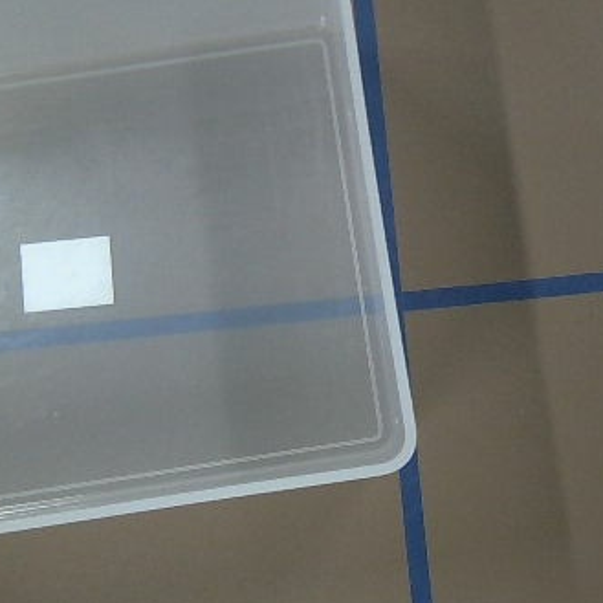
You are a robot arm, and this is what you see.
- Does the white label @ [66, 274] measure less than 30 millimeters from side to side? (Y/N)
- N
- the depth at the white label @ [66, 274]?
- 17.0 inches
